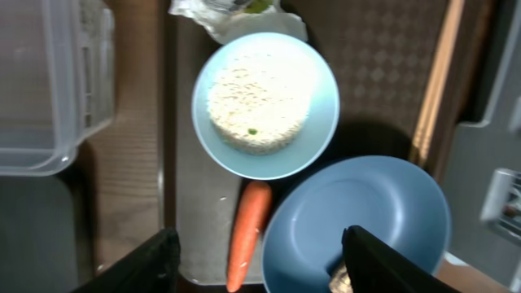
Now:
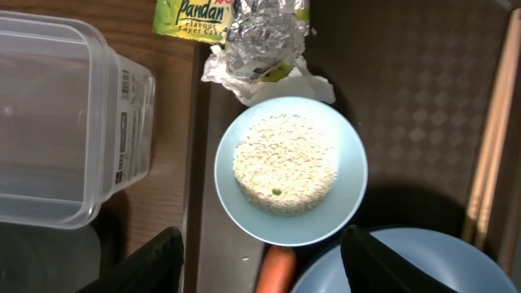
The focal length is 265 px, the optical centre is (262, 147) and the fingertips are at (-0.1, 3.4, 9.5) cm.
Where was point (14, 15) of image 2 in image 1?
out of view
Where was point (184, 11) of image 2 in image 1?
out of view
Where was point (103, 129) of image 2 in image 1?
[70, 64]
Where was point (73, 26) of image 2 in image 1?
out of view
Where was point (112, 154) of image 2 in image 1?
[79, 94]
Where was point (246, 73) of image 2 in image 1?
[225, 5]
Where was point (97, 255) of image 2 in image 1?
[67, 207]
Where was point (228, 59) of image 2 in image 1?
out of view
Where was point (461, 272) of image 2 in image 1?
[405, 189]
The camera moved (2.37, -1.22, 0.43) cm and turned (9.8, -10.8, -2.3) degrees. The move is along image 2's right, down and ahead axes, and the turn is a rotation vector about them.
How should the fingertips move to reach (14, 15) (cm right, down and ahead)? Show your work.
Same point in image 1: out of view, so can't triangulate
Depth ~ 15.9 cm
Right of the camera = (x - centre x) * depth / focal length = (14 - 262) * 15.9 / 265 = -14.9 cm
Down from the camera = (y - centre y) * depth / focal length = (15 - 147) * 15.9 / 265 = -7.9 cm
Offset = (right, down, depth) - fingertips = (-14.9, -7.9, 15.9) - (-0.1, 3.4, 9.5) = (-14.8, -11.3, 6.4) cm
Would the fingertips close on that exact spot? no
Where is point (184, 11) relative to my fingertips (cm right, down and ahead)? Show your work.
Same point in image 1: out of view, so can't triangulate
Depth ~ 22.2 cm
Right of the camera = (x - centre x) * depth / focal length = (184 - 262) * 22.2 / 265 = -6.5 cm
Down from the camera = (y - centre y) * depth / focal length = (11 - 147) * 22.2 / 265 = -11.4 cm
Offset = (right, down, depth) - fingertips = (-6.5, -11.4, 22.2) - (-0.1, 3.4, 9.5) = (-6.4, -14.8, 12.7) cm
Would the fingertips close on that exact spot? no
